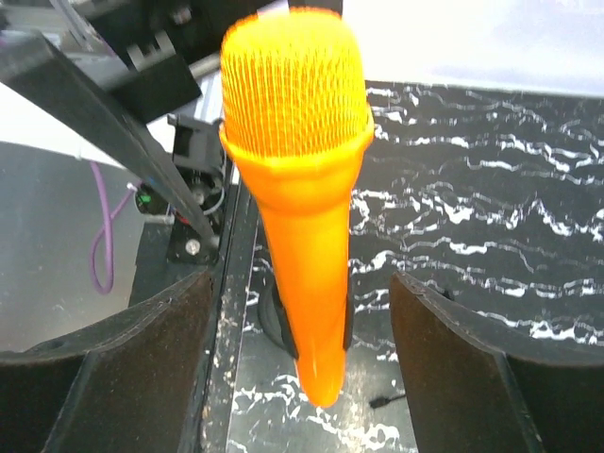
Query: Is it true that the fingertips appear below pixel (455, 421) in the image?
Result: No.
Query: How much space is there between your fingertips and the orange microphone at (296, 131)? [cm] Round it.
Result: My estimate: 7 centimeters.
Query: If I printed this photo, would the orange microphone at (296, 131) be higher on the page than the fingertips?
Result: Yes.
